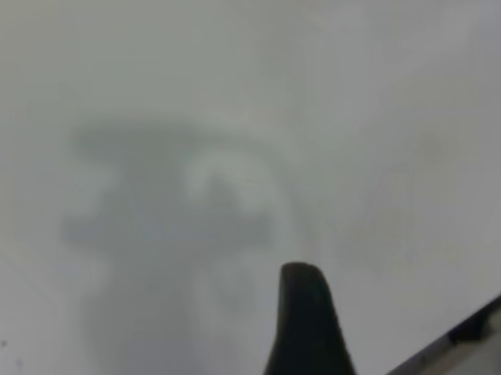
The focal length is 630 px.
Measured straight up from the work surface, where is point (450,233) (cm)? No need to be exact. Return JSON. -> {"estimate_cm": 0}
